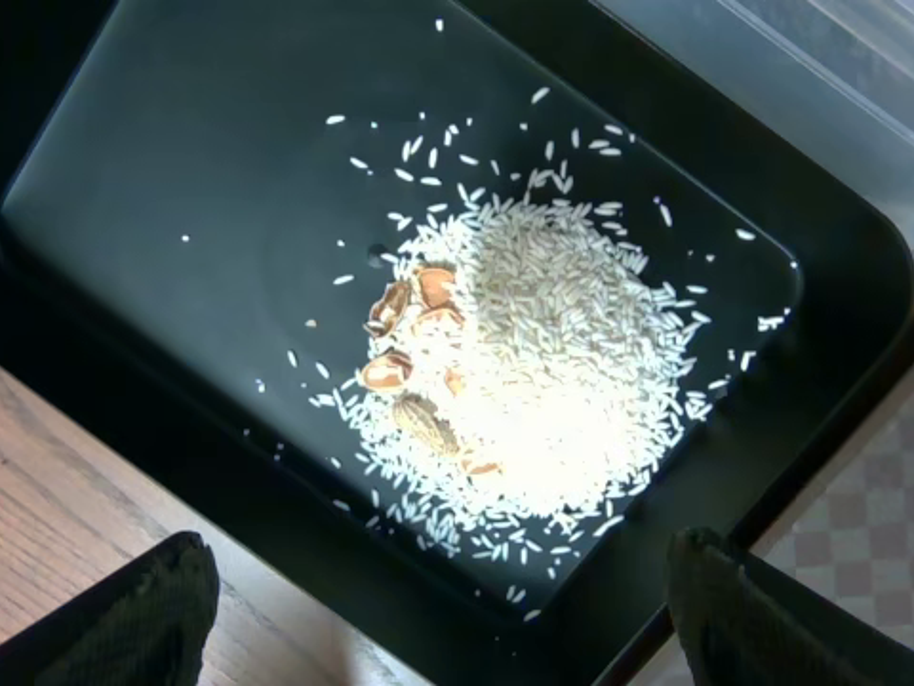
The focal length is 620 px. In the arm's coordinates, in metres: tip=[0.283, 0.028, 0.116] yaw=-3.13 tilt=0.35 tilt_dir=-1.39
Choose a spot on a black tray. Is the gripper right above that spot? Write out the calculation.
Black tray: pixel (25, 225)
Where the gripper would land: (452, 405)
Gap right in the picture ≈ -0.158 m
Gap up in the picture ≈ 0.061 m
Picture right, in the arm's axes = (cos(yaw), sin(yaw)) = (cos(-3.13), sin(-3.13)) = (-1.000, -0.012)
Picture up, in the arm's axes = (-sin(yaw), cos(yaw)) = (0.012, -1.000)
Move = gap right · picture right + gap up · picture up = -0.158 · (-1.000, -0.012) + 0.061 · (0.012, -1.000) = (0.159, -0.059) m
Target = tip + move = (0.283, 0.028) + (0.159, -0.059) = (0.442, -0.031) m
Distance to move = √(0.159² + (-0.059)²) = 0.170 m
Lined up (within 0.02 m)? 0.170 ≥ 0.02, so no
